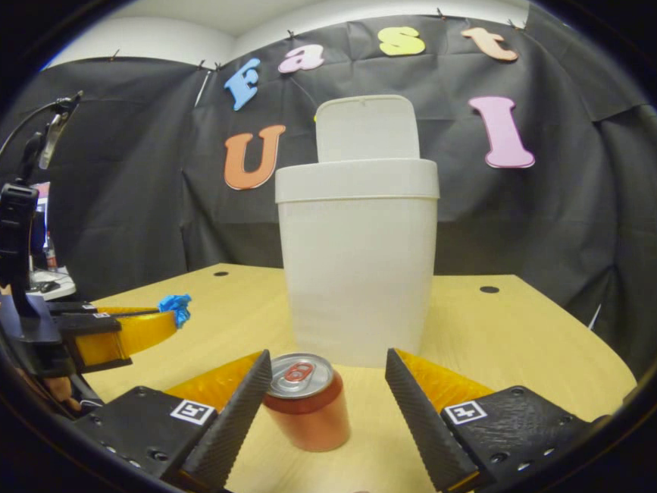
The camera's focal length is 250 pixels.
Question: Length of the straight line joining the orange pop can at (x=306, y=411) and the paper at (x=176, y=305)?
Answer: 18.8 cm

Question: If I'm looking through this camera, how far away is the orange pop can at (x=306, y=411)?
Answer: 12.3 cm

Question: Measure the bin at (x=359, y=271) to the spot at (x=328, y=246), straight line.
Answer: 4.8 cm

